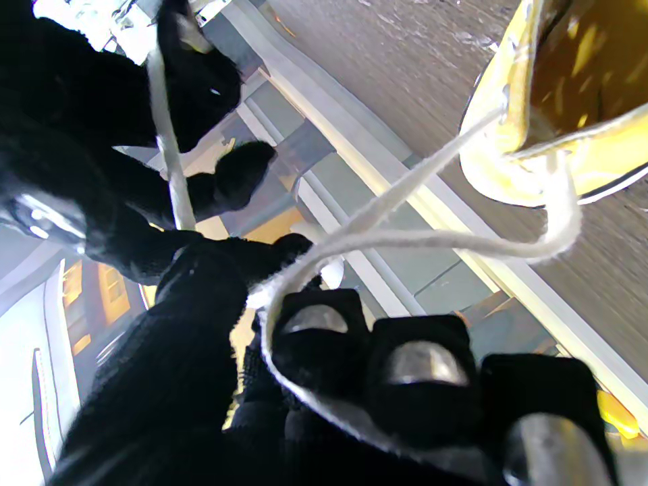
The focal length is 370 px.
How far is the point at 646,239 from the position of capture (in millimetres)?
199

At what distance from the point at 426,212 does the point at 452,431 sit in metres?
0.508

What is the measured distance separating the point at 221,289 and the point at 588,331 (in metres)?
0.437

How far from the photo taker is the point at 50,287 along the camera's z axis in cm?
88.9

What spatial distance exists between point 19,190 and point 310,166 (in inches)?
22.73

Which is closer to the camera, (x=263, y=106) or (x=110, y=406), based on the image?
(x=110, y=406)

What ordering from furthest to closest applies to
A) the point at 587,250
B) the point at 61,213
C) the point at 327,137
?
the point at 327,137
the point at 587,250
the point at 61,213

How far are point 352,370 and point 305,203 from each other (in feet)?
1.914

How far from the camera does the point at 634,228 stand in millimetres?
203

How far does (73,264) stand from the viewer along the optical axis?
0.880m

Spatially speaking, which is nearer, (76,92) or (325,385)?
(325,385)

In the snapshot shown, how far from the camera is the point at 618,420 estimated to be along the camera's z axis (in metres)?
0.358

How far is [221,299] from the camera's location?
3.08 inches

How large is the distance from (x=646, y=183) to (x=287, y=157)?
592 mm

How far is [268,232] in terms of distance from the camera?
655 millimetres

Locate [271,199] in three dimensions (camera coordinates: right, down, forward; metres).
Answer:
(-0.093, -0.077, 0.681)

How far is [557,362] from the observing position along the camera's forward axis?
62 millimetres

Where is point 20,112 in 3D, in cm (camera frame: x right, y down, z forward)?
(-8.3, -3.6, 10.9)

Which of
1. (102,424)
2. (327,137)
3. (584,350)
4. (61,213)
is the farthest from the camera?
(327,137)

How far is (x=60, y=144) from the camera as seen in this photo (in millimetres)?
111

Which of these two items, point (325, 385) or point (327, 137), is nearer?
point (325, 385)

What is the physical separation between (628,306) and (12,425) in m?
1.067

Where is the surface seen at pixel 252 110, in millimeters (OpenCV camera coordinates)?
(-147, -276, 801)
